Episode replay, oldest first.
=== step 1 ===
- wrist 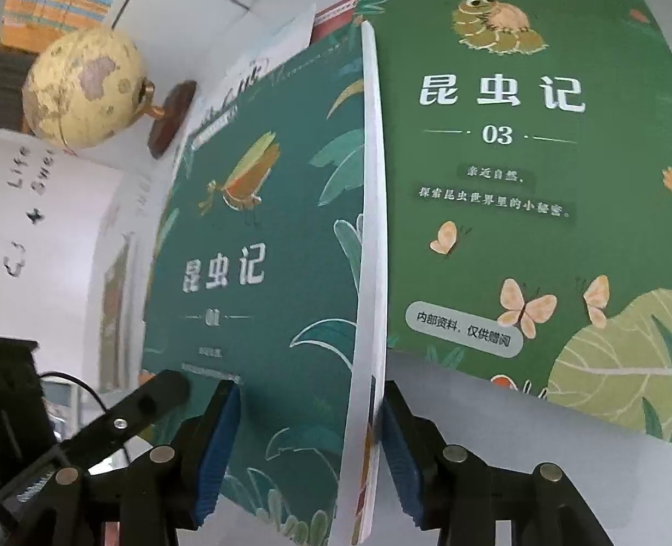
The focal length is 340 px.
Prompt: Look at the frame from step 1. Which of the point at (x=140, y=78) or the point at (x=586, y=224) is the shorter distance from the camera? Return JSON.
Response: {"estimate": "point at (x=586, y=224)"}

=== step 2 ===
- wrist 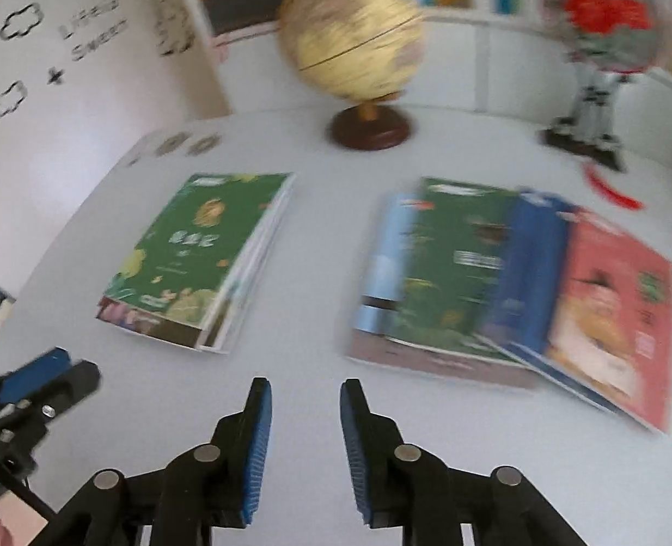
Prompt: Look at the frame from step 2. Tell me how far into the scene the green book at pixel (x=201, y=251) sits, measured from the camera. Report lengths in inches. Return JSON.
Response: {"estimate_in": 13.7}

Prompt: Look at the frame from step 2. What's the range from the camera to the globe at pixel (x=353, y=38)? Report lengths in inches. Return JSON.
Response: {"estimate_in": 12.2}

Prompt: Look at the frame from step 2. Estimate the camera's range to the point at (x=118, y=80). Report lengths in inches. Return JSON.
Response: {"estimate_in": 50.3}

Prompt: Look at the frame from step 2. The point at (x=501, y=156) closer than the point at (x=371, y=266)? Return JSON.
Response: {"estimate": false}

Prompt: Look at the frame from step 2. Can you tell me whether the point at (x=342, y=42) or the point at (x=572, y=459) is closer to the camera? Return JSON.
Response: {"estimate": "point at (x=572, y=459)"}

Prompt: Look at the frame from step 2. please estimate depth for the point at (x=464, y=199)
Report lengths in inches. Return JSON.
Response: {"estimate_in": 14.3}

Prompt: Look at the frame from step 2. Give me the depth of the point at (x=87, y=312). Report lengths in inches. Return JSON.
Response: {"estimate_in": 14.7}

